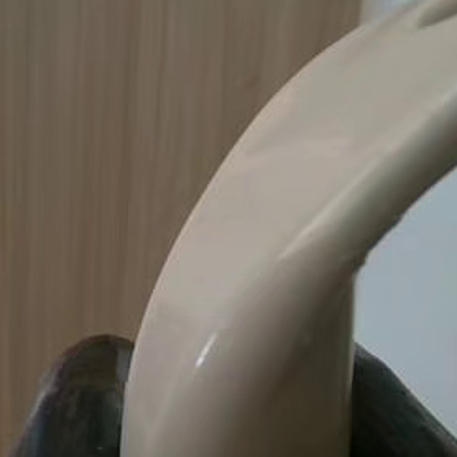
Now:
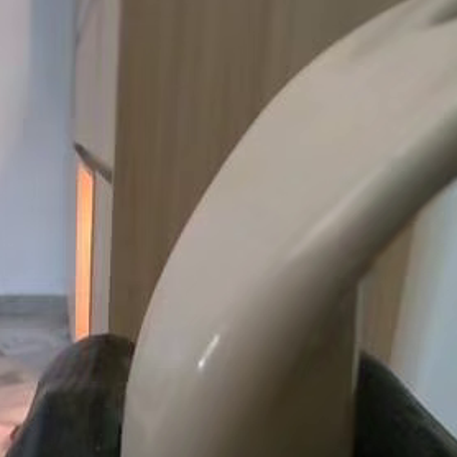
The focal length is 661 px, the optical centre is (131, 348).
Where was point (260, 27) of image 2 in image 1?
[127, 29]
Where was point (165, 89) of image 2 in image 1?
[15, 102]
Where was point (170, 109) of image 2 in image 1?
[22, 126]
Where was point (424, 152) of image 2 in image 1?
on the gripper
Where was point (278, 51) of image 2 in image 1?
[151, 58]
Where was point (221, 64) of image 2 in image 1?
[81, 73]
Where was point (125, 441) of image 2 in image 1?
on the gripper
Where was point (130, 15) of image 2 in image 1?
out of view
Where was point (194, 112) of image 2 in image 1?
[52, 130]
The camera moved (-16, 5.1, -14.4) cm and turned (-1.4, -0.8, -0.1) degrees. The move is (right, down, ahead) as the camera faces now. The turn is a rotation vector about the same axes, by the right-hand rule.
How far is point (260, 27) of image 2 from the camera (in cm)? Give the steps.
In image 1: (127, 29)
Lens distortion: small
Without the rotation = (127, 29) rotated by (1.4, 0.8, 0.1) degrees = (137, 9)
Parallax in x = 137 - 260 = -123 px
Pixels from centre = 137 - 131 = 6 px
Depth = (focal length * move right - pixels from centre * move ahead) / parallax = (661 * (-16) - 6 * (-14.4)) / (-123) = (-10576 - (-86.4)) / (-123) = -10489.6 / (-123) = 85.3 cm
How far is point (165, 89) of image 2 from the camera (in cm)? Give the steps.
In image 1: (15, 102)
Lens distortion: small
Without the rotation = (15, 102) rotated by (1.4, 0.8, 0.1) degrees = (24, 84)
Parallax in x = 24 - 165 = -141 px
Pixels from centre = 24 - 131 = -107 px
Depth = (focal length * move right - pixels from centre * move ahead) / parallax = (661 * (-16) - (-107) * (-14.4)) / (-141) = (-10576 - 1540.8) / (-141) = -12116.8 / (-141) = 85.9 cm
